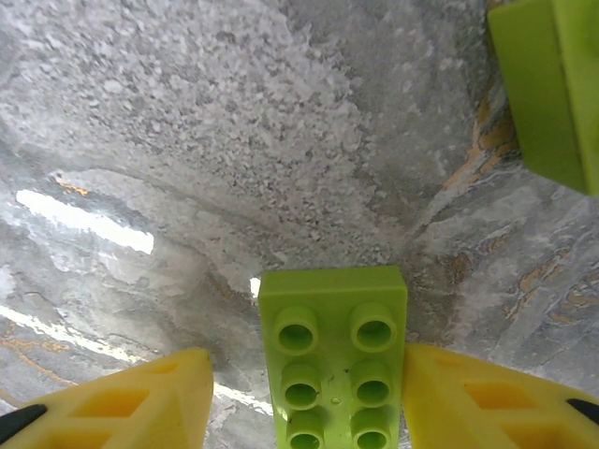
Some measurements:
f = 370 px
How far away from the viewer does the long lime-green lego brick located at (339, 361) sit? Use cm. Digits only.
8.1
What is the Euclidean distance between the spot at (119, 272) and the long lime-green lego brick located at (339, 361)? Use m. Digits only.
0.055
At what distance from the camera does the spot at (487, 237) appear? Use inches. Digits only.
3.2
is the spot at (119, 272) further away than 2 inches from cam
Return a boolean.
true
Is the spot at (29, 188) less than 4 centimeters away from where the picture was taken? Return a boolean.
false
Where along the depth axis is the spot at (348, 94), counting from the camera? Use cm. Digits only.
7.0
